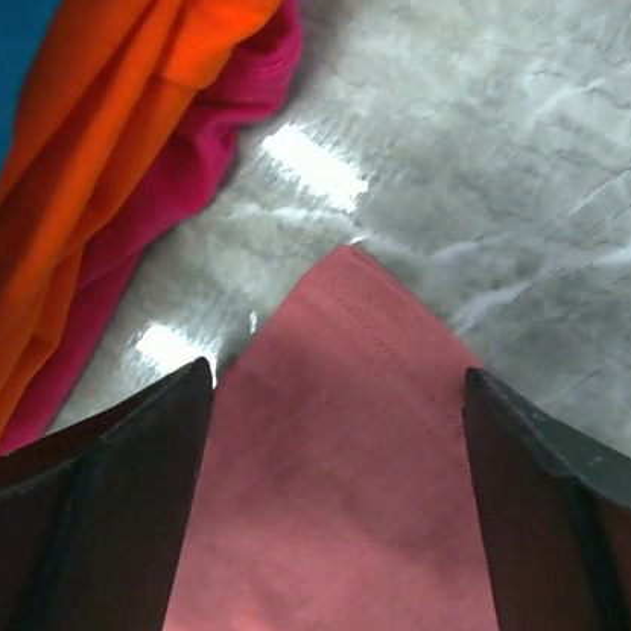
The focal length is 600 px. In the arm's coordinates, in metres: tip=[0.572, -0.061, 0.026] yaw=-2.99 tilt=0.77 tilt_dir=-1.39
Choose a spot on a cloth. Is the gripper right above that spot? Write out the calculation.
Cloth: at (333, 555)
Going straight down, the gripper lands at: (337, 374)
Offset right in the picture ≈ -0.001 m
Offset up in the picture ≈ -0.051 m
Picture right, in the arm's axes = (cos(yaw), sin(yaw)) = (cos(-2.99), sin(-2.99)) = (-0.989, -0.151)
Picture up, in the arm's axes = (-sin(yaw), cos(yaw)) = (0.151, -0.989)
Move = offset right × picture right + offset up × picture up = -0.001 × (-0.989, -0.151) + (-0.051) × (0.151, -0.989) = (-0.007, 0.051) m
New position = tip + move = (0.572, -0.061) + (-0.007, 0.051) = (0.565, -0.010) m
Distance to move = √((-0.007)² + 0.051²) = 0.051 m
Lined up (within 0.02 m)? 0.051 ≥ 0.02, so no
